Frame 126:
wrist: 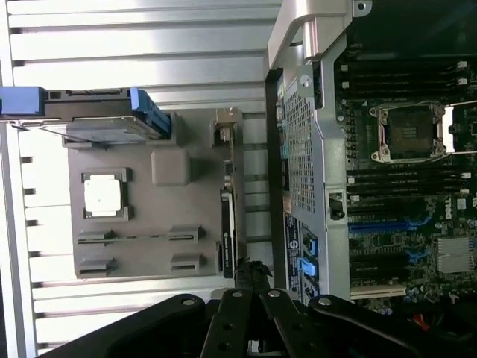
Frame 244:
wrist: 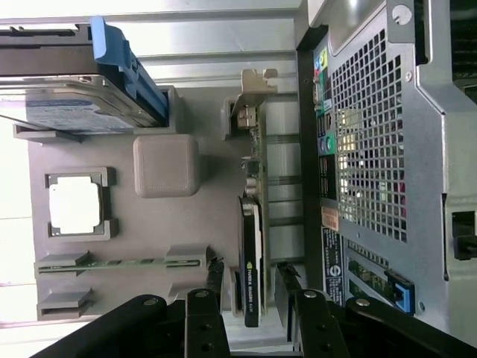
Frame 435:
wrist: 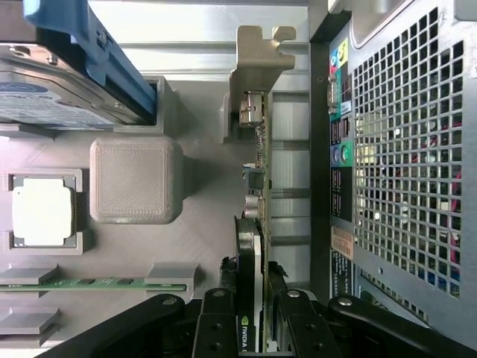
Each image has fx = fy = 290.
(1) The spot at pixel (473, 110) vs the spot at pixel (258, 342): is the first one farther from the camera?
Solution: No
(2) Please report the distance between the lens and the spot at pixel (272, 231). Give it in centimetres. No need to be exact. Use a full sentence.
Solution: Looking through the camera, the spot at pixel (272, 231) is about 24 cm away.
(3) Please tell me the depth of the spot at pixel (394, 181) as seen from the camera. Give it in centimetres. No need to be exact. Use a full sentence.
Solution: The photo places the spot at pixel (394, 181) at a depth of 14 cm.
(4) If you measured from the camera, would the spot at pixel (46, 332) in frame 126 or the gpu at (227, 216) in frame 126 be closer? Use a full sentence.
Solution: From the camera's viewpoint, the closer of the spot at pixel (46, 332) in frame 126 and the gpu at (227, 216) in frame 126 is the gpu at (227, 216) in frame 126.
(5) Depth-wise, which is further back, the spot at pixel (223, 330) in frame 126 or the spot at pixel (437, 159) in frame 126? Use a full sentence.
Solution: Looking at the spot at pixel (223, 330) in frame 126 and the spot at pixel (437, 159) in frame 126, the one further back is the spot at pixel (437, 159) in frame 126.
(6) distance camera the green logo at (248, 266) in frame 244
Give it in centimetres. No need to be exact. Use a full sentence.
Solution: Relative to the camera, the green logo at (248, 266) in frame 244 sits at a depth of 20 cm.
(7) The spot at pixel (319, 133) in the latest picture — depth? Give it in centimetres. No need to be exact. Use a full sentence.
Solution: The spot at pixel (319, 133) in the latest picture sits 23 cm from the camera.
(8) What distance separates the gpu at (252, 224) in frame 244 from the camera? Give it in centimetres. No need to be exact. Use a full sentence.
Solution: As far as I can tell, the gpu at (252, 224) in frame 244 is 20 cm from the camera.
